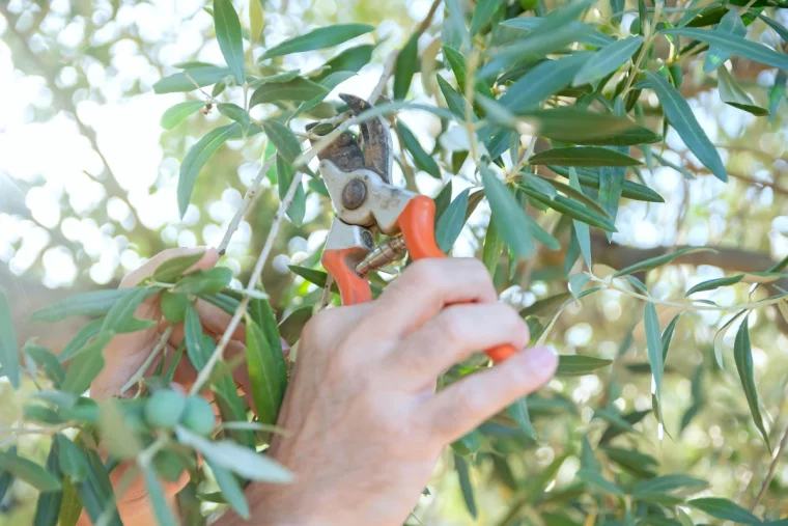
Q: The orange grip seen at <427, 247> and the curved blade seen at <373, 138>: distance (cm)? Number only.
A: 10.8
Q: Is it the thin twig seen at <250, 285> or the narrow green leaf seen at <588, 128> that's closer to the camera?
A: narrow green leaf
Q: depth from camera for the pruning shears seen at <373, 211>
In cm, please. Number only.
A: 76.6
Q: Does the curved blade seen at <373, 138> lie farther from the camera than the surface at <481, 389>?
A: yes
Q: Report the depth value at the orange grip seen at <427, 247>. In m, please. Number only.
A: 0.730
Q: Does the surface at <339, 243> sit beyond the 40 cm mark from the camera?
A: yes
